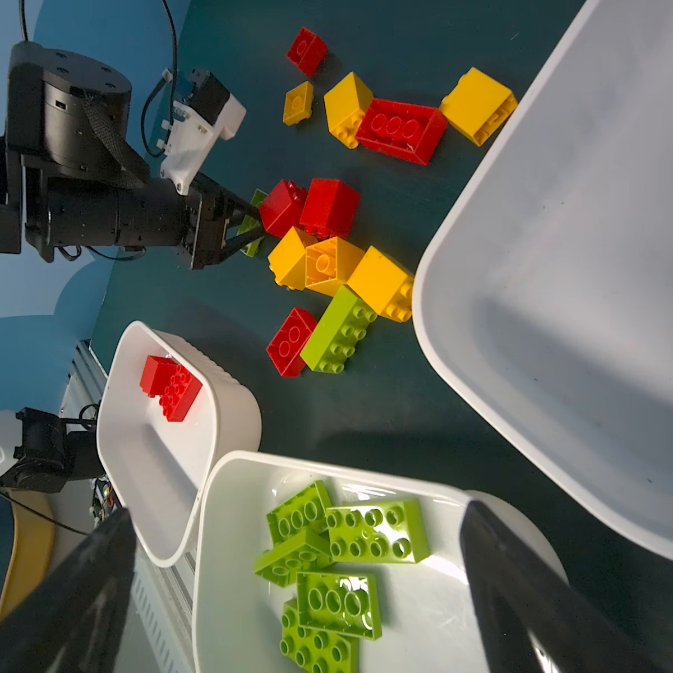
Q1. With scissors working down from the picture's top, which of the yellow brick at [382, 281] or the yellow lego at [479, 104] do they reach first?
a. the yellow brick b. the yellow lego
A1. b

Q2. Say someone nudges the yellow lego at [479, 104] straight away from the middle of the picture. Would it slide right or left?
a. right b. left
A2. a

